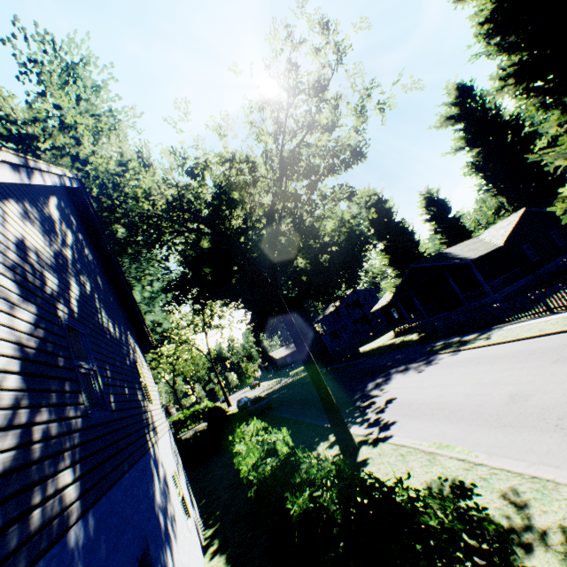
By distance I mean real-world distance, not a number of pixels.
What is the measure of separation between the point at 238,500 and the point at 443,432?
788 cm

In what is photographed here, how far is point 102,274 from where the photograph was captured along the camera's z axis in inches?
353

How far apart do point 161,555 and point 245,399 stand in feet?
118

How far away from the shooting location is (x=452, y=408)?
9.81m

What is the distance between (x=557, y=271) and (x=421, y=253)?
14646 mm

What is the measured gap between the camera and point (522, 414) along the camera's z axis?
24.9 ft

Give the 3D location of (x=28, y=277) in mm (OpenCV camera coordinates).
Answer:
(-3360, -76, 3740)

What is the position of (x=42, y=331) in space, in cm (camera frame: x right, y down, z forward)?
(-303, 61, 357)

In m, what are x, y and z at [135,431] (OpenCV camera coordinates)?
(-3.14, 3.14, 6.00)

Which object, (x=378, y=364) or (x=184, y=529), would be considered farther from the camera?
(x=378, y=364)

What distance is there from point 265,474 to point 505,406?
24.0 ft

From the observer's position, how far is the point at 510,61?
1216 centimetres

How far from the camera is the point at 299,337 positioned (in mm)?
10758

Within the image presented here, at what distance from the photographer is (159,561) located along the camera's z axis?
4.62m

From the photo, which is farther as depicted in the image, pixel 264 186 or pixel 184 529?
pixel 264 186

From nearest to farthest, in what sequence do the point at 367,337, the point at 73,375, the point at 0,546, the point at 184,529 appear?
the point at 0,546 < the point at 73,375 < the point at 184,529 < the point at 367,337

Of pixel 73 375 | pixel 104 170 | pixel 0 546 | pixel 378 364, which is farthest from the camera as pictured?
pixel 378 364

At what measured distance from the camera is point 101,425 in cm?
431

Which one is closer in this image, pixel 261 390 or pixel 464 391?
pixel 464 391

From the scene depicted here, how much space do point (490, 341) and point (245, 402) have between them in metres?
30.4

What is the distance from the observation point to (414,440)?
8.96 metres

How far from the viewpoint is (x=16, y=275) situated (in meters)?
3.43

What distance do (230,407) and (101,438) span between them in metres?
54.8
